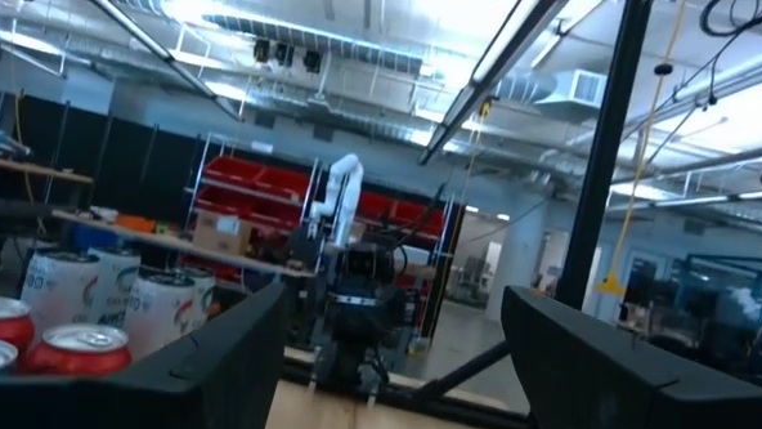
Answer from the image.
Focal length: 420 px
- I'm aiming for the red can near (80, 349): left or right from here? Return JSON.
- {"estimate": "left"}
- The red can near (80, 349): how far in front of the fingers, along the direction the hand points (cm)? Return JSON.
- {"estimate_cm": 14}
